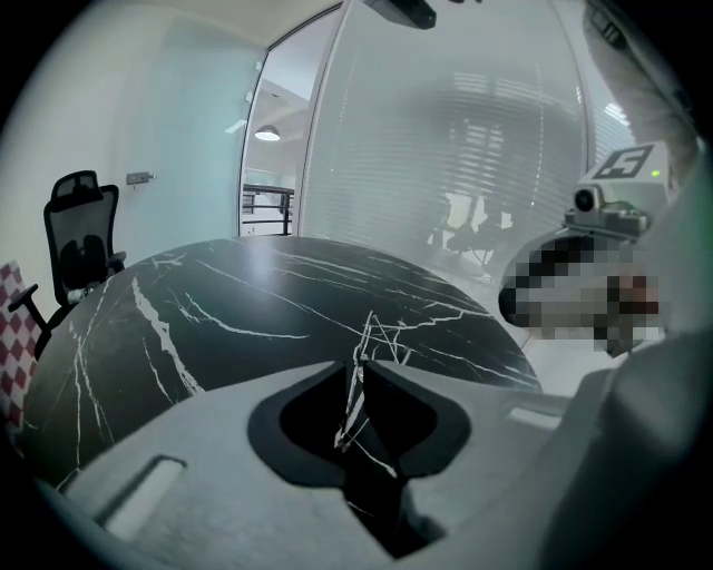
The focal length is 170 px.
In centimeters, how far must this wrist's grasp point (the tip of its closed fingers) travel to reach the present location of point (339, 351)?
6.8

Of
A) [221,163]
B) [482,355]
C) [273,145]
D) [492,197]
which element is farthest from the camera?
[273,145]

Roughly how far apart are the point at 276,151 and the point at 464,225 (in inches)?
124.57

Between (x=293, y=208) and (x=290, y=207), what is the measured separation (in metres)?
1.454

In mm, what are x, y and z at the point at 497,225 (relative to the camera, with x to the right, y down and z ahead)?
(434, -172, 411)

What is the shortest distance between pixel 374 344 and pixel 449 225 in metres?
0.487

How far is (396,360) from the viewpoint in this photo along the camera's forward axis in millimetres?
170

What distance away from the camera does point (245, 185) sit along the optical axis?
147.5 centimetres

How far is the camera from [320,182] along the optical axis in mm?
707

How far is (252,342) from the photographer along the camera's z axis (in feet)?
0.505

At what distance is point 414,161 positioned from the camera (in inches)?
19.16

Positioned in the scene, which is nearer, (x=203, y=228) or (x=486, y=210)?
(x=486, y=210)

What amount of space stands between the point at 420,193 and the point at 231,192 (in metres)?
1.556

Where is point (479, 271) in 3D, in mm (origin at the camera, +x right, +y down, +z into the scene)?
(402, -33, 473)

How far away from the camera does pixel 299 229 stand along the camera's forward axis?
84.5 cm

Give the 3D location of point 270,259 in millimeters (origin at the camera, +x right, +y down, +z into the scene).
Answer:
(-195, -49, 358)

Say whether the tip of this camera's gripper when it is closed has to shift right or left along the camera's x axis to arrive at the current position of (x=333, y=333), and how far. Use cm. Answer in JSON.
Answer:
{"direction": "left", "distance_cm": 3.4}

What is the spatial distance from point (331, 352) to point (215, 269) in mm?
282

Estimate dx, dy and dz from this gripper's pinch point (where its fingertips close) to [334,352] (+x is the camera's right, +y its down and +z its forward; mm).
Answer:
(-30, 21, 57)

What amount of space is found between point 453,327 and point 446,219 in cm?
39.7

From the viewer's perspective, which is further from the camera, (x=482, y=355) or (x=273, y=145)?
(x=273, y=145)

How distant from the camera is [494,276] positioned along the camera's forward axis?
45.1 cm

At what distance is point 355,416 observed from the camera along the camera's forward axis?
0.122 meters

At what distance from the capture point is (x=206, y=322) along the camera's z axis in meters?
0.158

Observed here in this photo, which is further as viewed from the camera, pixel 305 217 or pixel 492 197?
pixel 305 217

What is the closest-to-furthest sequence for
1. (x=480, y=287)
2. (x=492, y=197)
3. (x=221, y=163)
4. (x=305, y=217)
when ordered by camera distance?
(x=492, y=197) → (x=480, y=287) → (x=305, y=217) → (x=221, y=163)

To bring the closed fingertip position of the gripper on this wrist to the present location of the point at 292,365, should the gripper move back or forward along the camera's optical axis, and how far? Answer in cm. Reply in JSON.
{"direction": "forward", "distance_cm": 3.2}
